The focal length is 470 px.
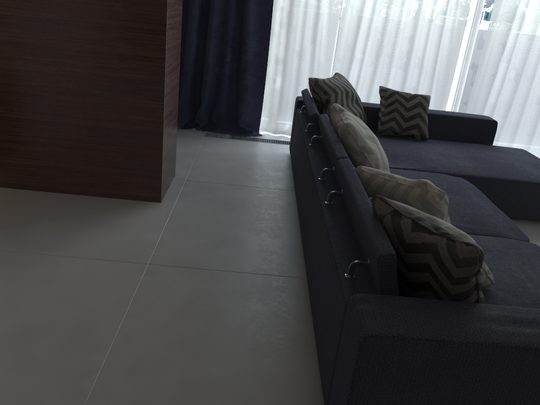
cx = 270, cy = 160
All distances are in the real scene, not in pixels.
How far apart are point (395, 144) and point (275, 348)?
2003mm

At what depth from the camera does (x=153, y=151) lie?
8.88ft

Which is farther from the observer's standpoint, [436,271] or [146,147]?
[146,147]

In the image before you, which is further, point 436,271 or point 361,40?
point 361,40

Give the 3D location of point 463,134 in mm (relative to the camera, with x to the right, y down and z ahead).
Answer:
(1569, -212, 3771)

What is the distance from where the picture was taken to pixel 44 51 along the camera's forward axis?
2.51m

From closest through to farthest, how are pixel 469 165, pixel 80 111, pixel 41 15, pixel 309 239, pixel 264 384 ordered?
pixel 264 384
pixel 309 239
pixel 41 15
pixel 80 111
pixel 469 165

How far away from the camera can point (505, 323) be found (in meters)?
1.22

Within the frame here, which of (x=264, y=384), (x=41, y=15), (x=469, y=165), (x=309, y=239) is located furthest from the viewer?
(x=469, y=165)

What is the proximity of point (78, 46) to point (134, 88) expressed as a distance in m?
0.36

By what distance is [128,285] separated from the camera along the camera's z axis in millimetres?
2021

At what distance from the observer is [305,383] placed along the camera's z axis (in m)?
1.61

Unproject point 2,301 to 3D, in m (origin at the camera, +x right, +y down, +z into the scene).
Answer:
(-1.05, 0.56, 1.84)

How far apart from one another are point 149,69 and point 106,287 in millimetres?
1180

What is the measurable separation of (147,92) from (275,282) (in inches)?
49.3

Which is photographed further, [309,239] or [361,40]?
[361,40]

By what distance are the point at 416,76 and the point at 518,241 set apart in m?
2.40

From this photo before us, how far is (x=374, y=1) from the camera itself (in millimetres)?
4034

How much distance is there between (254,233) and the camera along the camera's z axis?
2576mm

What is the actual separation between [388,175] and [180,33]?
1692 millimetres

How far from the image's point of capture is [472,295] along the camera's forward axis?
1287 millimetres

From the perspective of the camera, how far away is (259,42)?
4107 mm

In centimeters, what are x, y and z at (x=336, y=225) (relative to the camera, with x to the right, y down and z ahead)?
(26, 25, 179)
